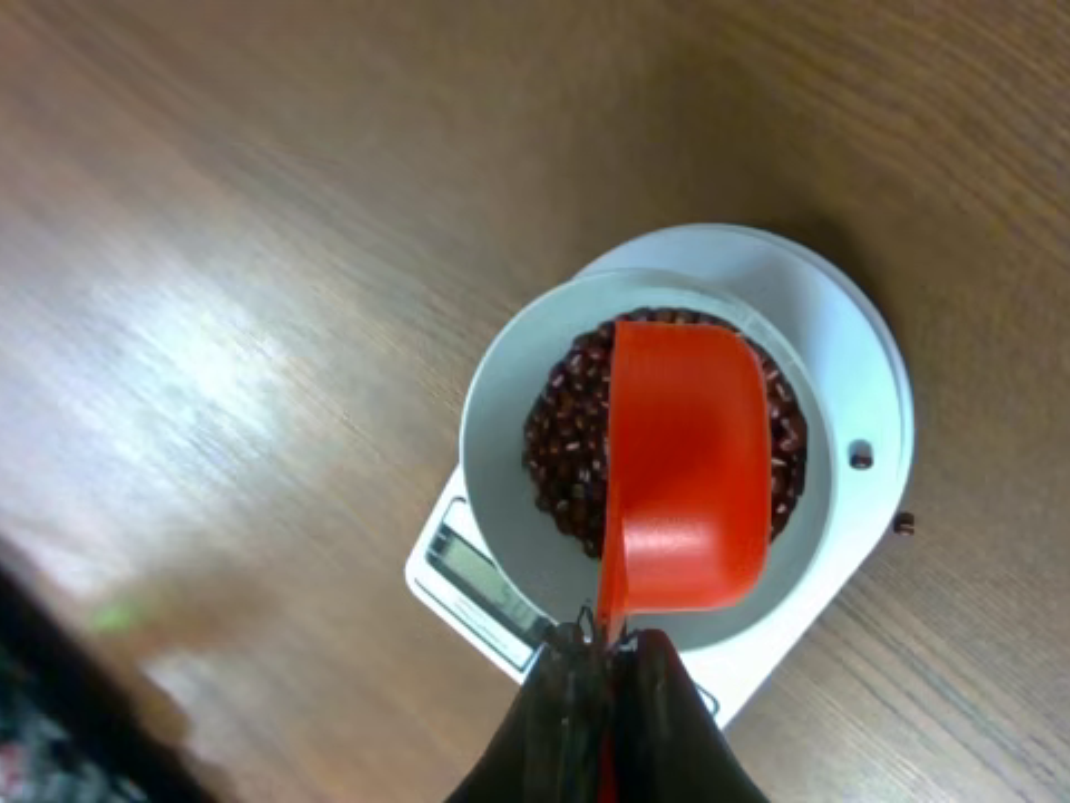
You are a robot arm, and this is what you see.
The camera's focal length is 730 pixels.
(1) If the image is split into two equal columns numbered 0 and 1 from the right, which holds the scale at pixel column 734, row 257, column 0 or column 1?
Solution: column 0
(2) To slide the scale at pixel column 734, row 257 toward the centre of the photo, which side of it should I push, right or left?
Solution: right
